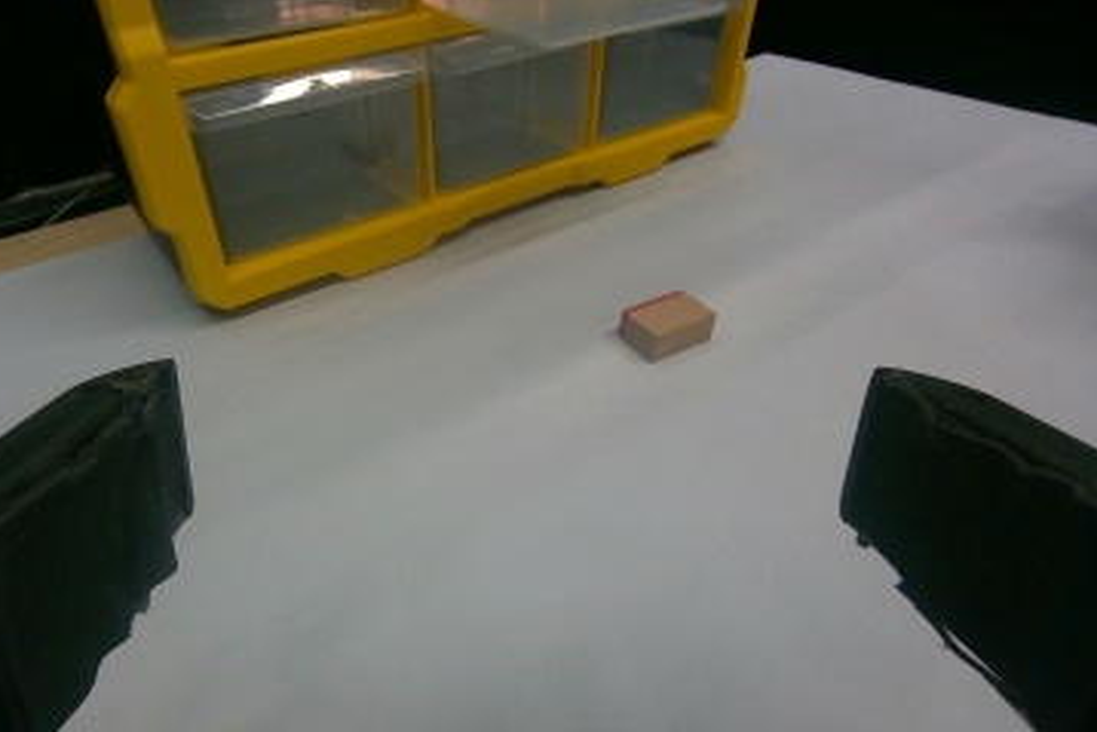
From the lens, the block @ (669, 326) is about 29 centimeters away.
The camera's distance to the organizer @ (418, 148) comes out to 35 centimeters.
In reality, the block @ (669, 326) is 3 centimeters wide.
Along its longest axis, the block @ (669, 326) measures 4 centimeters.
